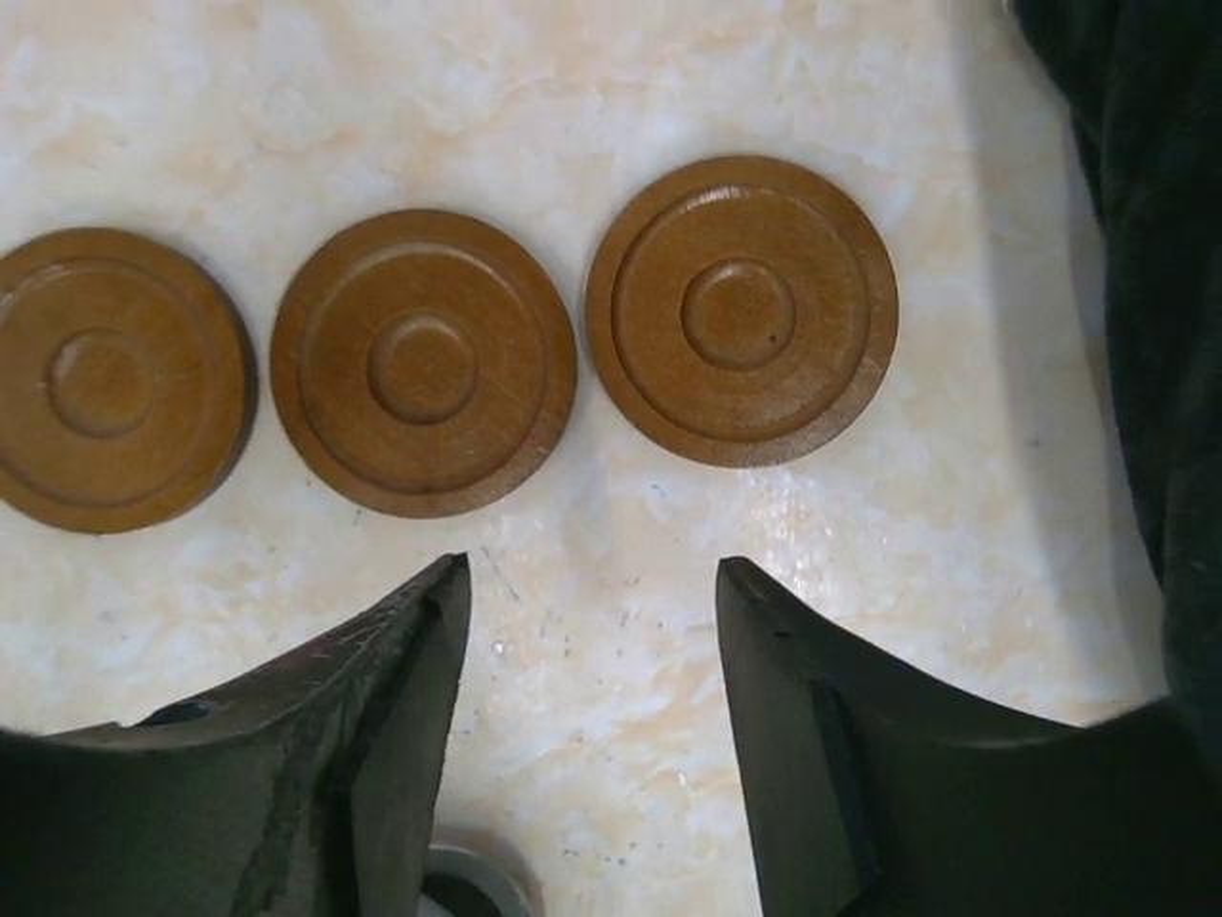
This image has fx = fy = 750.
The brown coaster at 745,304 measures 4.2 inches across.
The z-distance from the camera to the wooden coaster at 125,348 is 10.6 inches.
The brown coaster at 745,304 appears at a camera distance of 10.5 inches.
